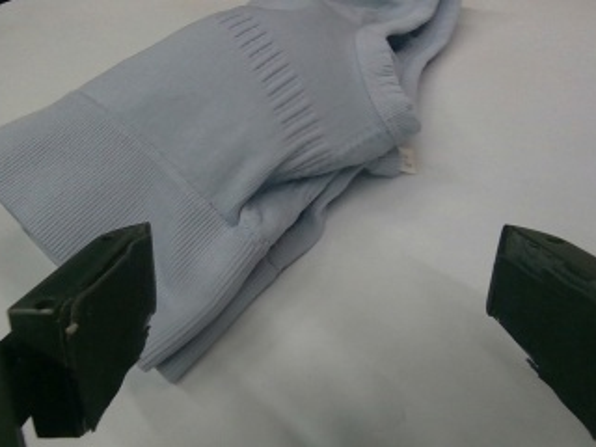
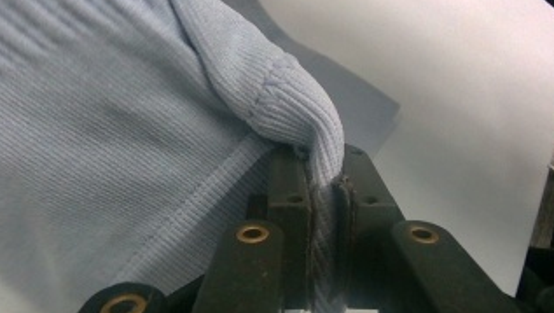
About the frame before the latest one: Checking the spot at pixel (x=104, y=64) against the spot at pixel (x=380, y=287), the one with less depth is the spot at pixel (x=380, y=287).
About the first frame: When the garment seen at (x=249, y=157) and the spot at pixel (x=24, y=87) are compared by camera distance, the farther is the spot at pixel (x=24, y=87).
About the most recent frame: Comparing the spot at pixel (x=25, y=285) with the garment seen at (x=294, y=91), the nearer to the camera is the garment seen at (x=294, y=91).
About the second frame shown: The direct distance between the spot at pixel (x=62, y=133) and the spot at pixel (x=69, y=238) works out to 0.04 m.
